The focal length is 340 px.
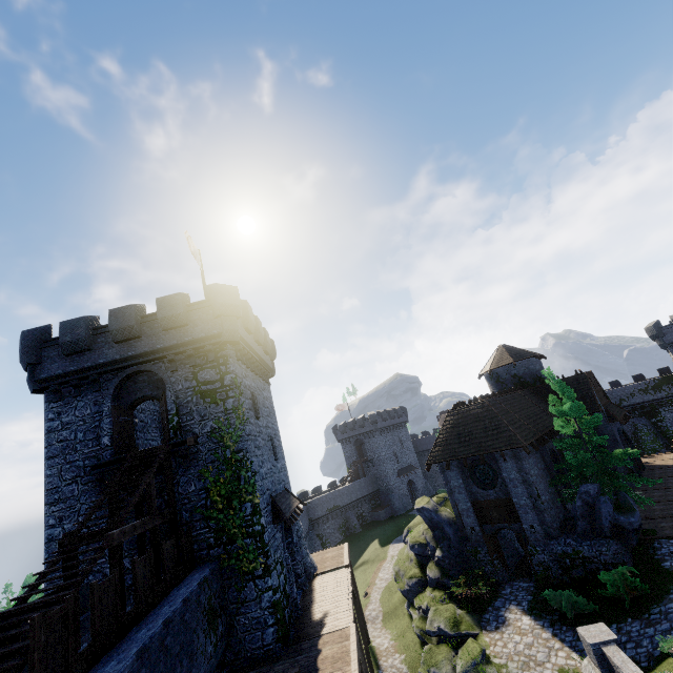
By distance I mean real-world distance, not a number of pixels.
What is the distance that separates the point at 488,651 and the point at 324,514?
122 ft

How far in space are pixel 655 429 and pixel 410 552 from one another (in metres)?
42.7

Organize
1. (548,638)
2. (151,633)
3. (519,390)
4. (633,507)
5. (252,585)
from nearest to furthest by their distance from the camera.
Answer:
1. (151,633)
2. (252,585)
3. (548,638)
4. (633,507)
5. (519,390)

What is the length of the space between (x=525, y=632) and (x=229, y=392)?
18.7 meters

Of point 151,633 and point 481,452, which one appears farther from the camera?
point 481,452

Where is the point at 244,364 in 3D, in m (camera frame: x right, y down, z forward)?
(-5.40, 1.63, 19.73)

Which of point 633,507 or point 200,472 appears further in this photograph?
point 633,507

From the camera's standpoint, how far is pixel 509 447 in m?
20.7

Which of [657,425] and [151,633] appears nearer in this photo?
[151,633]

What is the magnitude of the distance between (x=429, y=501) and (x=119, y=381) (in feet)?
73.5

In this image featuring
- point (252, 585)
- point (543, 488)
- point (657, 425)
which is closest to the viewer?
point (252, 585)

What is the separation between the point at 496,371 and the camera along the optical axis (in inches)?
1316

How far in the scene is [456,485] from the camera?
76.0 feet

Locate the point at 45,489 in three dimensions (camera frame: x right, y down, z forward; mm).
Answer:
(-13906, 7318, 16094)

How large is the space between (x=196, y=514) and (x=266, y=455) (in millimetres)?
4927

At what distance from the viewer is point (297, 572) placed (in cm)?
2027

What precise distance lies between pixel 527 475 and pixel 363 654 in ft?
43.2

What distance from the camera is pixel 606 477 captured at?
769 inches

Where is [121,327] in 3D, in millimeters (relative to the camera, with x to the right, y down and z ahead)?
(-11144, -463, 17438)

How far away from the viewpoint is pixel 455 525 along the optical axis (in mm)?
23594

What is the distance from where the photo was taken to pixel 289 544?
68.0 feet

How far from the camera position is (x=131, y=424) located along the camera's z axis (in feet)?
57.5

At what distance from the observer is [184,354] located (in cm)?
1794
